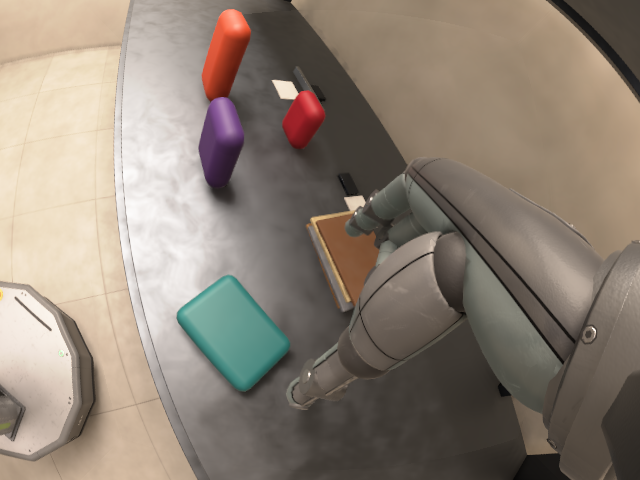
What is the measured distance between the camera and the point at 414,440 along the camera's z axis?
19.16 inches

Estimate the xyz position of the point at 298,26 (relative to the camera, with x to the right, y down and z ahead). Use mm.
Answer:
(-95, -948, 1060)

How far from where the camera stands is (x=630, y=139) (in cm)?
38.6

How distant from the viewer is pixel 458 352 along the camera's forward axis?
65.0 centimetres

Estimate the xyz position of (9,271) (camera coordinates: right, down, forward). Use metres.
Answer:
(-1.299, 0.132, 0.723)

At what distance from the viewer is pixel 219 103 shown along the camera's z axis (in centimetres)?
43.4

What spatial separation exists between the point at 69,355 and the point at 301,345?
0.745 m

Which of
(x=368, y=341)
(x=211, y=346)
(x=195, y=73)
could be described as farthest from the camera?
(x=195, y=73)

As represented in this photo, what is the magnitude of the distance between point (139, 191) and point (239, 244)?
0.696ft

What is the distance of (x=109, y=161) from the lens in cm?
115.9

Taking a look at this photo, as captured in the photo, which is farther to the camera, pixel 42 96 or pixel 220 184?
pixel 42 96

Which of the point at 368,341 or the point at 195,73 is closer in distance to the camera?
the point at 368,341

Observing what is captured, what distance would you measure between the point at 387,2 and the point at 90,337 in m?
1.732

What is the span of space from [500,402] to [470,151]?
75.9cm

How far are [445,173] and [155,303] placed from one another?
437mm

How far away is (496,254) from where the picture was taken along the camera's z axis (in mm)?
65

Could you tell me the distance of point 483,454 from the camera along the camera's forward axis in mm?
543

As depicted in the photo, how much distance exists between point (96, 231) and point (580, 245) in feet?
4.626

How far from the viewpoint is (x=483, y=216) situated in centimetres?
7.6

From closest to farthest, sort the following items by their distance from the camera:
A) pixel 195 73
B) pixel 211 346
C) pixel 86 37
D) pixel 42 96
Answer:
pixel 211 346
pixel 195 73
pixel 42 96
pixel 86 37

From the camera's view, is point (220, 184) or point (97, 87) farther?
point (97, 87)

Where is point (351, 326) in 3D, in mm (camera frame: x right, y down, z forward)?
(12, 34, 112)

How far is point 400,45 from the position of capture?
2.889 feet
